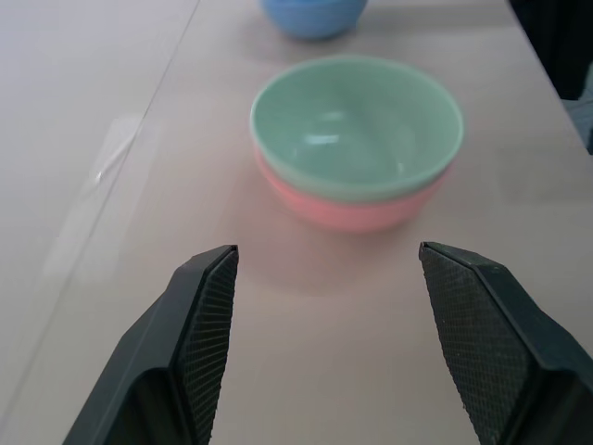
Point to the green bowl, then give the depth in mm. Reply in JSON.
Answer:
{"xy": [357, 129], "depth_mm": 300}

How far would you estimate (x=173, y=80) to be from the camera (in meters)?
0.39

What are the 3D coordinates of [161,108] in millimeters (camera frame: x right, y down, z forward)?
(-136, -117, 367)

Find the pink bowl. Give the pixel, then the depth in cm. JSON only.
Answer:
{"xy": [352, 209], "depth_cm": 21.1}

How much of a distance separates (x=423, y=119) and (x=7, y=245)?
1.106 feet

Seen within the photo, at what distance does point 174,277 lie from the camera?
0.08m

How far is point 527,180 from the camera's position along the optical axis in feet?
0.91

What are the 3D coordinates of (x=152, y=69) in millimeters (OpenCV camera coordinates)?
(-162, -175, 407)

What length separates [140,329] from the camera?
0.07m

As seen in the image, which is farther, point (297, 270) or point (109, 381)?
point (297, 270)

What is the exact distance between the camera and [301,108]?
0.29 meters

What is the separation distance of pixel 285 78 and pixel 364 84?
0.06 metres

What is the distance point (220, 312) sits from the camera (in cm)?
8.3

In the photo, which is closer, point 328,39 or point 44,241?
point 44,241

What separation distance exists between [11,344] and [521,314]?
0.994 ft

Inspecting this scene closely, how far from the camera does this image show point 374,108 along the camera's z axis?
288 mm

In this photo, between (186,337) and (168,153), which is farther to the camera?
(168,153)

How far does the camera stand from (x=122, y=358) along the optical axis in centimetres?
6.1

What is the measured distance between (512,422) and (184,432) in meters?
0.06
